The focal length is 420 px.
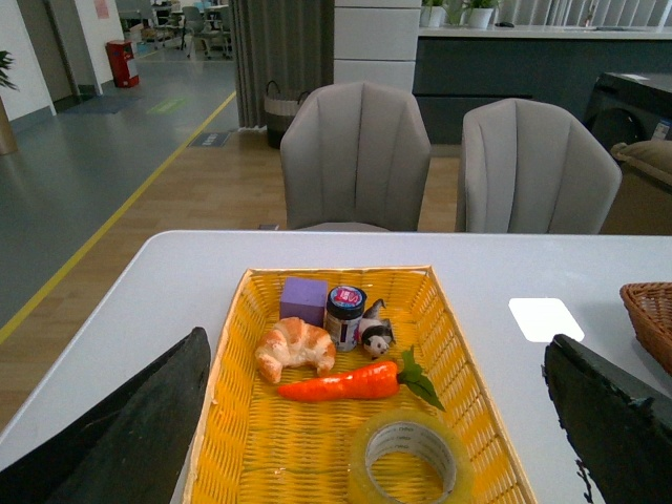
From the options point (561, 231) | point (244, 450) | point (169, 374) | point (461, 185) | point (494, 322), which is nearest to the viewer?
point (169, 374)

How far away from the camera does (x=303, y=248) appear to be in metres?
0.805

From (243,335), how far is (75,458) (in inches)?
18.42

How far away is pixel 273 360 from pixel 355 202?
0.947 meters

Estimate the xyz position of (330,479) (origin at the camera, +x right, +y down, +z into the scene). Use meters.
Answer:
(-0.005, 0.214, 0.401)

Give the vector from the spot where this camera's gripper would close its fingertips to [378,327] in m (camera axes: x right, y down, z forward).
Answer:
(0.046, 0.067, 0.433)

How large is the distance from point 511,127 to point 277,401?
3.306 feet

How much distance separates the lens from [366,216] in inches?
54.41

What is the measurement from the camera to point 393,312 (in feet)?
2.007

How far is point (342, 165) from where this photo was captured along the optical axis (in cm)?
128.9

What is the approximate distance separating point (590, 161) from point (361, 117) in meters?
0.647

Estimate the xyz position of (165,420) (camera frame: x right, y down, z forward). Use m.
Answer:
(-0.032, 0.031, 0.079)

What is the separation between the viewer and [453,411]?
453mm

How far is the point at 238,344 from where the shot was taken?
19.73 inches

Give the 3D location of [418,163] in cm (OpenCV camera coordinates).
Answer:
(23.7, -26.9, 119.4)

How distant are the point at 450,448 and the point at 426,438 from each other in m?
0.028

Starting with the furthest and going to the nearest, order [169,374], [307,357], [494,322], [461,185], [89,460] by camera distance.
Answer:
1. [461,185]
2. [494,322]
3. [307,357]
4. [169,374]
5. [89,460]

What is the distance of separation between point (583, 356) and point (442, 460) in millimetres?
351

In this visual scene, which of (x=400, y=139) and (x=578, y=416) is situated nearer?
(x=578, y=416)

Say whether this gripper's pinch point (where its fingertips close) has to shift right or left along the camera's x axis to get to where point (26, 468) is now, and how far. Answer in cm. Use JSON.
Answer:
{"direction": "left", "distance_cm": 5.3}

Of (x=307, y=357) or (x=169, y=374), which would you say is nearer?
(x=169, y=374)

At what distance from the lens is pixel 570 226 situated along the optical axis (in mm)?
1236

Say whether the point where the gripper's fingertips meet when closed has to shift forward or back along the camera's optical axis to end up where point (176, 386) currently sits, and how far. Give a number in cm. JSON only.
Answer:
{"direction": "back", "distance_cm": 1.9}

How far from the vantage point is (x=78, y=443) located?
0.064 metres

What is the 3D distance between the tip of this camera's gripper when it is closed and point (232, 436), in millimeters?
363

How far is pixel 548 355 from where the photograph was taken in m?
0.099

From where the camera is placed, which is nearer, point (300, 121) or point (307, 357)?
point (307, 357)
